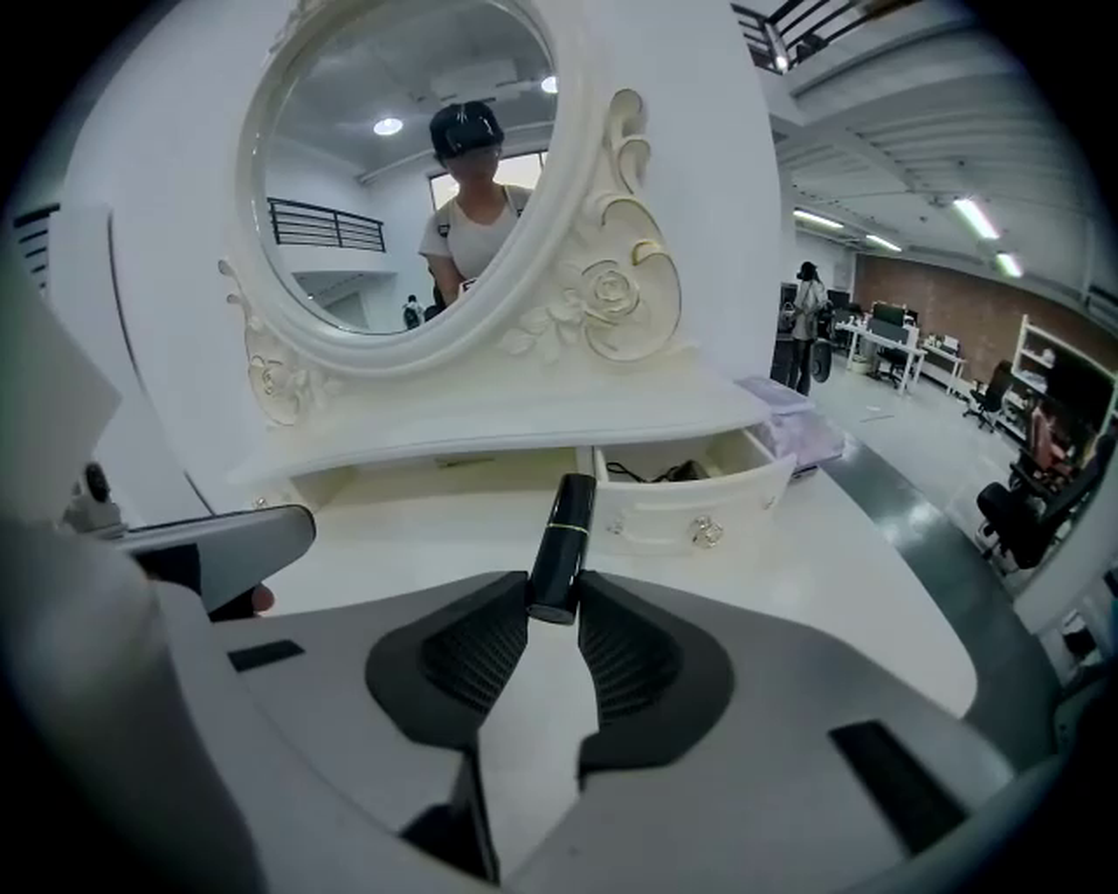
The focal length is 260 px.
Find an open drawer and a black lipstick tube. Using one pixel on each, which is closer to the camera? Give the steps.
Open drawer: at (697, 508), depth ≈ 17.0 cm
Black lipstick tube: at (561, 533), depth ≈ 11.8 cm
Comparison: 11.8 < 17.0
Closer to the camera: black lipstick tube
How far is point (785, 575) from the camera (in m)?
0.160
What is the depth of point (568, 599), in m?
0.101
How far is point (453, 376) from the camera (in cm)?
31.3
